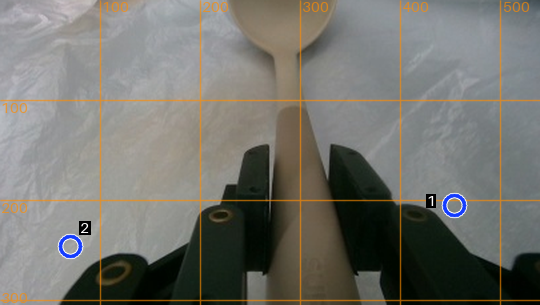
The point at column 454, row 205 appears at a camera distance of 5.8 inches.
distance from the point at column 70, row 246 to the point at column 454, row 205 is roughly 7.8 inches
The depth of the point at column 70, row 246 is 5.9 inches.
